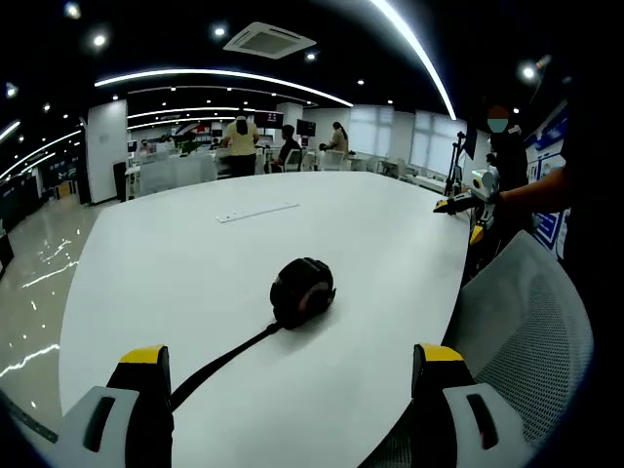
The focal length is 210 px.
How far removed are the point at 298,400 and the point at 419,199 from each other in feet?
4.06

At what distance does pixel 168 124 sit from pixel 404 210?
24.786ft

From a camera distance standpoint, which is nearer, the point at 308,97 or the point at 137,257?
the point at 137,257

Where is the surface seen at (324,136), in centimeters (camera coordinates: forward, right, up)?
(656.4, 80.4, 390.0)

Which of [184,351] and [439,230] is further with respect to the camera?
[439,230]

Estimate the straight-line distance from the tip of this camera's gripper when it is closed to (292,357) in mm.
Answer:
138

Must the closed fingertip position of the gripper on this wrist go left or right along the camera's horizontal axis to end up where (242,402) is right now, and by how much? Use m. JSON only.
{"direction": "left", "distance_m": 0.067}

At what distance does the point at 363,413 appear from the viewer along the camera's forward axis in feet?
0.53

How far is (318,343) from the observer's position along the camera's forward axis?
0.819ft

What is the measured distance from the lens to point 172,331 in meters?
0.23

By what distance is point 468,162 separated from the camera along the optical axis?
3237 mm

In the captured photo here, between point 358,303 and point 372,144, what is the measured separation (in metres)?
6.64

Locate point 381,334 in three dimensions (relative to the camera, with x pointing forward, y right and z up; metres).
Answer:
(0.263, 0.115, -0.126)

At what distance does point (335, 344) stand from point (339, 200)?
26.66 inches

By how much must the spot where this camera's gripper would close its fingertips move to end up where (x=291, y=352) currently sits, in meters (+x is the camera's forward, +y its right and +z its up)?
(0.119, -0.017, -0.073)

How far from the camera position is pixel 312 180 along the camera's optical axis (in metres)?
1.16

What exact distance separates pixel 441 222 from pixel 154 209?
3.862 ft

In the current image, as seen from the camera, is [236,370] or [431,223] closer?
[236,370]

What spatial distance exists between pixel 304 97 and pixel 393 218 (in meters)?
6.75

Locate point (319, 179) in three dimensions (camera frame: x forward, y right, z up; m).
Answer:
(1.202, 0.107, 0.406)

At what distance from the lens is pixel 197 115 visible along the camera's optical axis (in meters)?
5.37

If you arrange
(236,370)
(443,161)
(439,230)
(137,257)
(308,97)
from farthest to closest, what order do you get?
(308,97) > (443,161) > (439,230) > (137,257) > (236,370)

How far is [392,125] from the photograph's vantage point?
5.03m

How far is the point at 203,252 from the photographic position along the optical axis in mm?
417

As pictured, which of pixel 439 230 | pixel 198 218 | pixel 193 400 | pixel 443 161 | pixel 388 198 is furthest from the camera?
pixel 443 161

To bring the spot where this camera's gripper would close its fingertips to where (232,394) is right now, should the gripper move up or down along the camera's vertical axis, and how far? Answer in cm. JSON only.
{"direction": "down", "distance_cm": 10.2}

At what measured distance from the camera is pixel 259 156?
3.61 metres
